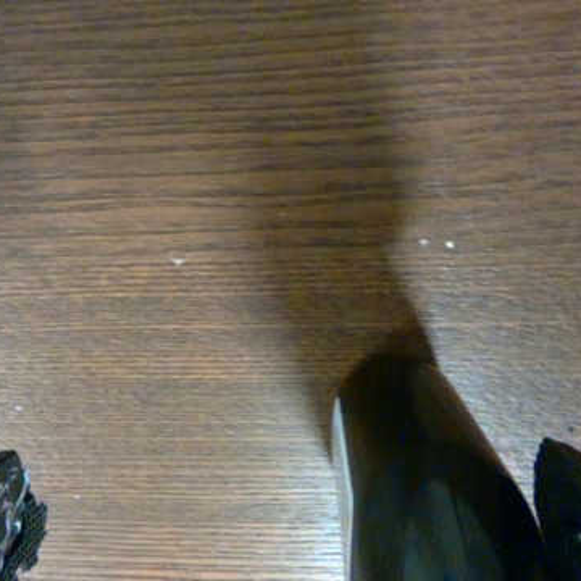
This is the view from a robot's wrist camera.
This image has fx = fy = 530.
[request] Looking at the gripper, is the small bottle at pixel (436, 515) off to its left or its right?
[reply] right
